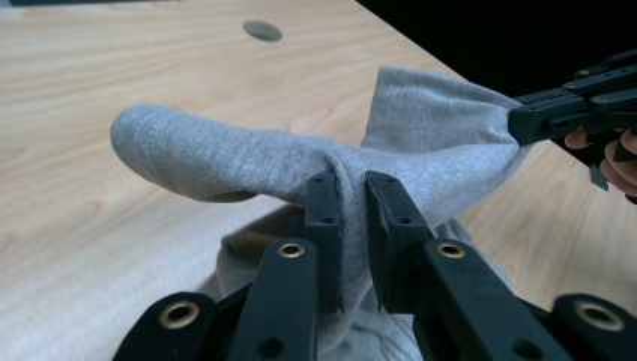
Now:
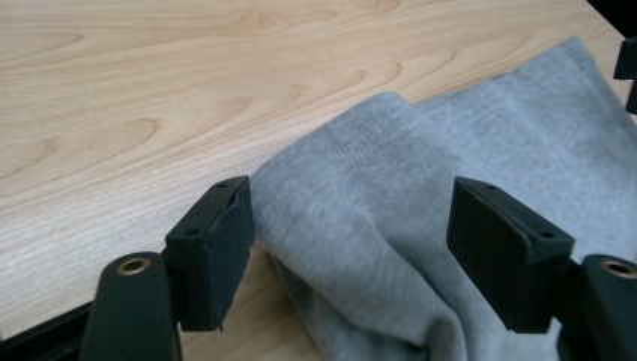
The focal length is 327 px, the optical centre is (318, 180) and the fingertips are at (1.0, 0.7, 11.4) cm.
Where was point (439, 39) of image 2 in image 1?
[318, 100]
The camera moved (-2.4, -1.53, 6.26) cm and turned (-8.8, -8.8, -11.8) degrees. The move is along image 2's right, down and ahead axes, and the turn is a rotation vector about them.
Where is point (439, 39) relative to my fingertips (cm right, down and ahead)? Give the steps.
Match in image 1: (318, 100)
Lens distortion: small
With the camera's turn undone = (318, 100) rotated by (8.8, 8.8, 11.8) degrees = (393, 50)
Parallax in x = 393 - 439 = -46 px
Pixels from centre = 393 - 318 = 75 px
Depth = (focal length * move right - pixels from centre * move ahead) / parallax = (327 * (-2.4) - 75 * 6.26) / (-46) = (-784.8 - 469.5) / (-46) = -1254.3 / (-46) = 27.3 cm
Right of the camera = (x - centre x) * depth / focal length = (439 - 318) * 27.3 / 327 = 10.1 cm
Down from the camera = (y - centre y) * depth / focal length = (39 - 180) * 27.3 / 327 = -11.8 cm
Offset = (right, down, depth) - fingertips = (10.1, -11.8, 27.3) - (1.0, 0.7, 11.4) = (9.1, -12.5, 15.9) cm
Would the fingertips close on that exact spot? no
